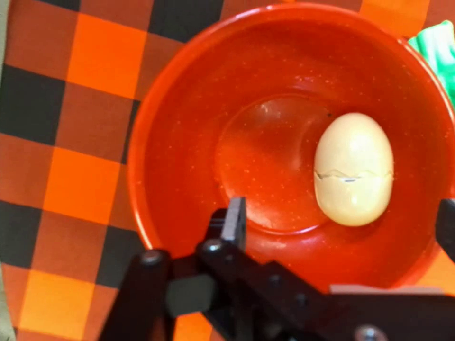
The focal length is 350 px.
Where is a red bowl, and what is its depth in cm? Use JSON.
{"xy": [295, 64], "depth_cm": 19.2}
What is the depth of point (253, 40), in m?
0.167
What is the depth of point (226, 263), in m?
0.107
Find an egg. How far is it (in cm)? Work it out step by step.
Pixel: (352, 159)
Endpoints: (353, 112), (353, 226)
Size in the image = 226 - 112 = 114 px
Physical size ≈ 6.4 cm
Distance from the camera = focal length × physical size / size in the image = 350 × 6.4 / 114 = 19.6 cm
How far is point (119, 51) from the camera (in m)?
0.203
